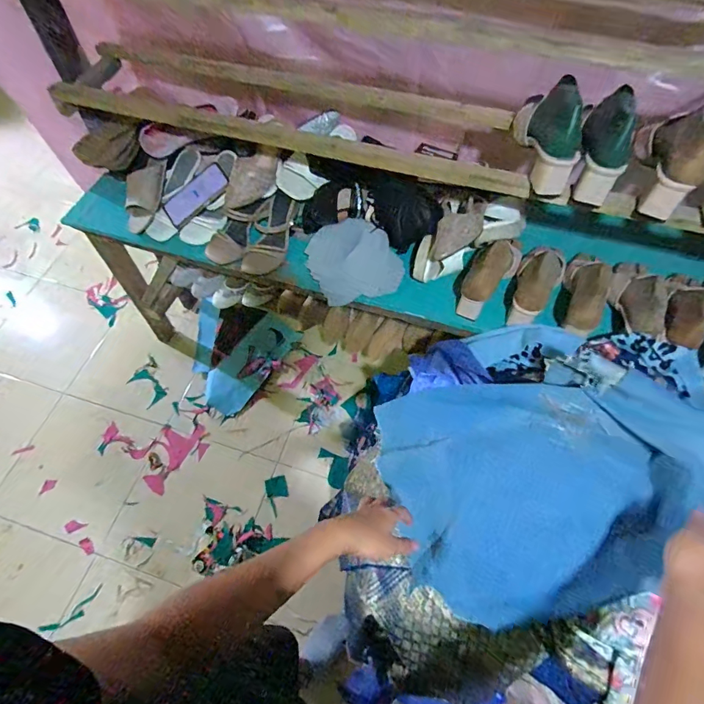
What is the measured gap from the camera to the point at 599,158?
0.625 metres

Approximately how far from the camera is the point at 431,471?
668mm

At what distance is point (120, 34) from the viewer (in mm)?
982

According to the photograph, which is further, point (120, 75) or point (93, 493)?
point (93, 493)

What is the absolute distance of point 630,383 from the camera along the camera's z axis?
59.8 cm

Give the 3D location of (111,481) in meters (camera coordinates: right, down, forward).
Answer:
(-0.778, 0.418, 1.354)

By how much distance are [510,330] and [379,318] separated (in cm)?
51.8

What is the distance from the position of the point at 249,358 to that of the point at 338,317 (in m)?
0.413

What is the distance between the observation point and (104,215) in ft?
3.617

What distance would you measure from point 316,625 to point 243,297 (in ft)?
3.160

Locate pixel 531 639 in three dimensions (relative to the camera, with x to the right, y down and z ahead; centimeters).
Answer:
(25.4, 40.7, 59.1)

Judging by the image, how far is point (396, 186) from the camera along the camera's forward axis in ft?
2.903

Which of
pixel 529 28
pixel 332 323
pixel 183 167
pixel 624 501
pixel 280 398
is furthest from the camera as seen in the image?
pixel 280 398

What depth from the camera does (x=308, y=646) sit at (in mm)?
1057

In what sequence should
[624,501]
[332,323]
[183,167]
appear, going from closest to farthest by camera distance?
1. [624,501]
2. [183,167]
3. [332,323]

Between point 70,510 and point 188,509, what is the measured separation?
0.380 metres

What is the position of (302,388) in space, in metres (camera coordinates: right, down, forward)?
(-0.172, 0.129, 1.463)

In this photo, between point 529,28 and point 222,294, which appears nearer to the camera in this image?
point 529,28

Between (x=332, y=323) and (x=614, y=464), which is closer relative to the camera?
(x=614, y=464)

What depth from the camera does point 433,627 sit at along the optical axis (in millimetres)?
613

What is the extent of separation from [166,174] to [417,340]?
30.98 inches

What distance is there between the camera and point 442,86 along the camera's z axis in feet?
3.250

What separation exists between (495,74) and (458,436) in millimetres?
809
